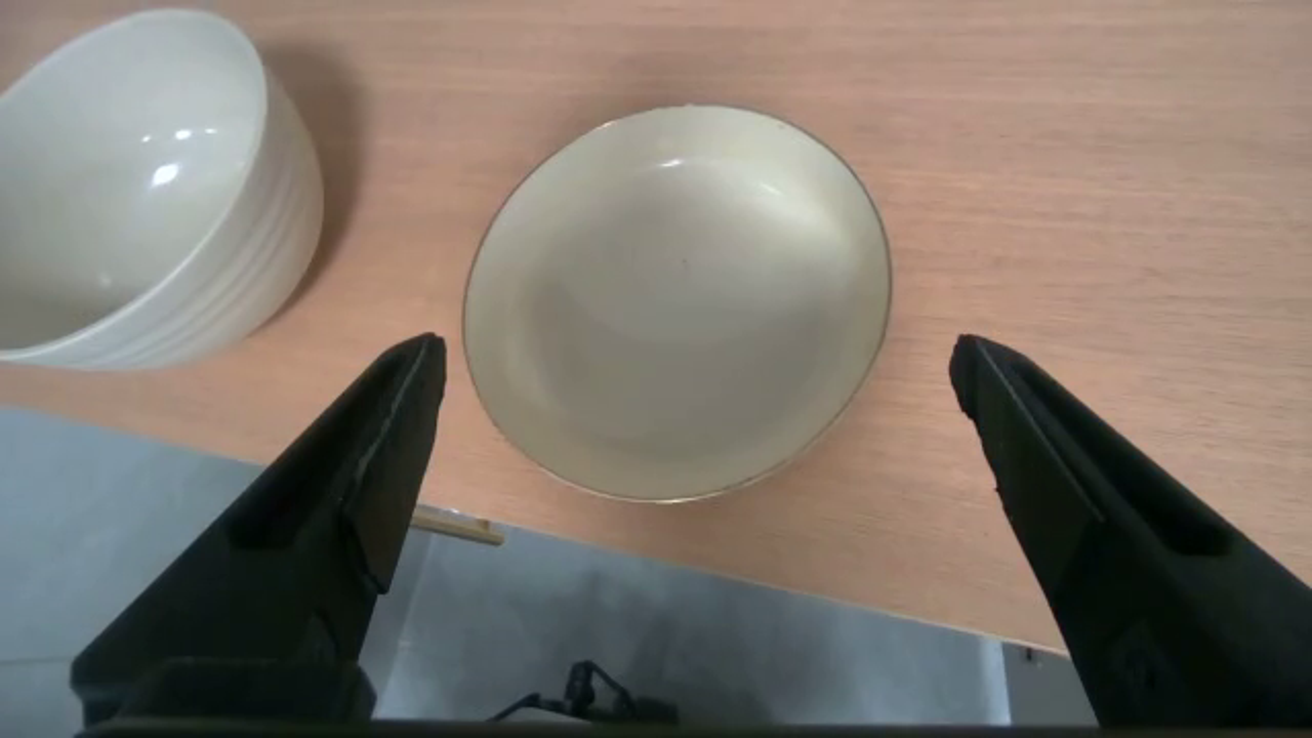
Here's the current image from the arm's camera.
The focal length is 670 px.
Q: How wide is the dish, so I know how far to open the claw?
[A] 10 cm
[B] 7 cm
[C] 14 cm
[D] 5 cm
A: [C]
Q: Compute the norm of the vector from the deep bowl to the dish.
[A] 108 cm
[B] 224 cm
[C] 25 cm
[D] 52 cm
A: [C]
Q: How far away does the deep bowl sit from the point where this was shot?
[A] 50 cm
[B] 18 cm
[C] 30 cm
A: [C]
